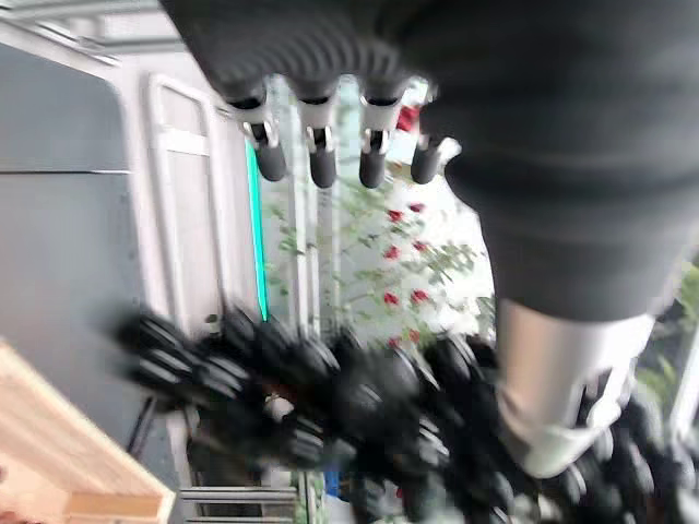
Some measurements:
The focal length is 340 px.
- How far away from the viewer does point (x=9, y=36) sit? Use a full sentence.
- The depth of point (x=9, y=36) is 34.2 in.
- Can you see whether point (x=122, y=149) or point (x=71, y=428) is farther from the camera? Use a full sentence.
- Comparing how far point (x=122, y=149) and point (x=71, y=428) are from the camera, the farther is point (x=122, y=149).
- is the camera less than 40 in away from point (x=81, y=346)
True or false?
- True
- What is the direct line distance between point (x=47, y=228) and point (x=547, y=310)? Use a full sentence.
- Taking depth into account, point (x=47, y=228) and point (x=547, y=310) are 24.5 in apart.
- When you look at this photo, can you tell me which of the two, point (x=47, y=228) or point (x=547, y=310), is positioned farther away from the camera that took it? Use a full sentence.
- As for point (x=47, y=228) and point (x=547, y=310), the farther away is point (x=47, y=228).
